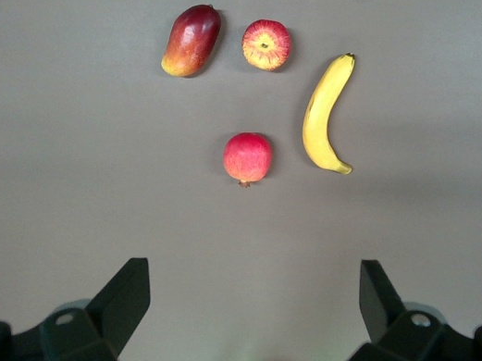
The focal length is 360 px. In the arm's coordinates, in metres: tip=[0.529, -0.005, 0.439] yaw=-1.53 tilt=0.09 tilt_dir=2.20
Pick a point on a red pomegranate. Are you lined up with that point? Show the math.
Red pomegranate: at (247, 157)
Where the gripper would land: (290, 143)
Error right in the image ≈ -0.062 m
Error up in the image ≈ -0.012 m
Image right, in the arm's axes = (cos(yaw), sin(yaw)) = (cos(-1.53), sin(-1.53)) = (0.041, -0.999)
Image up, in the arm's axes = (-sin(yaw), cos(yaw)) = (0.999, 0.041)
Move = error right × image right + error up × image up = -0.062 × (0.041, -0.999) + (-0.012) × (0.999, 0.041) = (-0.015, 0.061) m
New position = tip + move = (0.529, -0.005) + (-0.015, 0.061) = (0.514, 0.056) m
Distance to move = √((-0.015)² + 0.061²) = 0.063 m
Lined up (within 0.02 m)? 0.063 ≥ 0.02, so no
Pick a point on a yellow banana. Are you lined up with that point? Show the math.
Yellow banana: at (327, 113)
Where the gripper would land: (290, 143)
Error right in the image ≈ 0.059 m
Error up in the image ≈ 0.052 m
Image right, in the arm's axes = (cos(yaw), sin(yaw)) = (cos(-1.53), sin(-1.53)) = (0.041, -0.999)
Image up, in the arm's axes = (-sin(yaw), cos(yaw)) = (0.999, 0.041)
Move = error right × image right + error up × image up = 0.059 × (0.041, -0.999) + 0.052 × (0.999, 0.041) = (0.054, -0.057) m
New position = tip + move = (0.529, -0.005) + (0.054, -0.057) = (0.583, -0.062) m
Distance to move = √(0.054² + (-0.057)²) = 0.079 m
Lined up (within 0.02 m)? 0.079 ≥ 0.02, so no
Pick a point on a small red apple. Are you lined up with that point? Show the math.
Small red apple: at (266, 44)
Where the gripper would land: (290, 143)
Error right in the image ≈ -0.029 m
Error up in the image ≈ 0.153 m
Image right, in the arm's axes = (cos(yaw), sin(yaw)) = (cos(-1.53), sin(-1.53)) = (0.041, -0.999)
Image up, in the arm's axes = (-sin(yaw), cos(yaw)) = (0.999, 0.041)
Move = error right × image right + error up × image up = -0.029 × (0.041, -0.999) + 0.153 × (0.999, 0.041) = (0.152, 0.035) m
New position = tip + move = (0.529, -0.005) + (0.152, 0.035) = (0.681, 0.030) m
Distance to move = √(0.152² + 0.035²) = 0.156 m
Lined up (within 0.02 m)? 0.156 ≥ 0.02, so no
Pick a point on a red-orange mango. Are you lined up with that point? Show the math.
Red-orange mango: at (191, 40)
Where the gripper would land: (290, 143)
Error right in the image ≈ -0.141 m
Error up in the image ≈ 0.165 m
Image right, in the arm's axes = (cos(yaw), sin(yaw)) = (cos(-1.53), sin(-1.53)) = (0.041, -0.999)
Image up, in the arm's axes = (-sin(yaw), cos(yaw)) = (0.999, 0.041)
Move = error right × image right + error up × image up = -0.141 × (0.041, -0.999) + 0.165 × (0.999, 0.041) = (0.159, 0.148) m
New position = tip + move = (0.529, -0.005) + (0.159, 0.148) = (0.688, 0.143) m
Distance to move = √(0.159² + 0.148²) = 0.217 m
Lined up (within 0.02 m)? 0.217 ≥ 0.02, so no
